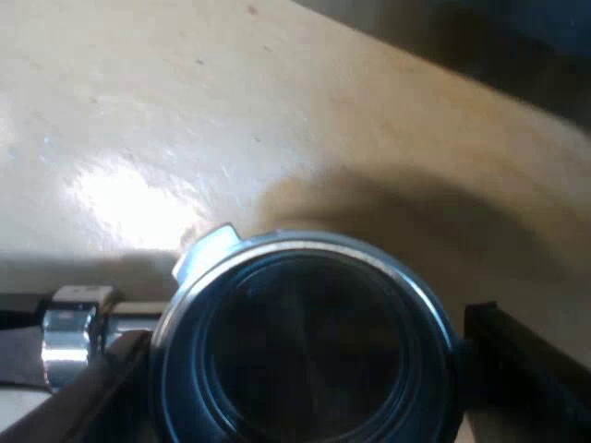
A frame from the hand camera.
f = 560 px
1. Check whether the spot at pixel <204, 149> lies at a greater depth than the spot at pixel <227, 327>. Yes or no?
yes
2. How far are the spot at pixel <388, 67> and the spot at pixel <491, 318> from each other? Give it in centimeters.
6.6 cm
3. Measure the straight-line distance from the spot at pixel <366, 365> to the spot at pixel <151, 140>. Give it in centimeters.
7.9 cm
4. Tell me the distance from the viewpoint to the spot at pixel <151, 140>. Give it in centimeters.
14.7 cm
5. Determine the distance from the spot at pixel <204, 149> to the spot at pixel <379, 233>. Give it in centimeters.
5.0 cm
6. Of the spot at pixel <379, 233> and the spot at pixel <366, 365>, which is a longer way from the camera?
the spot at pixel <379, 233>
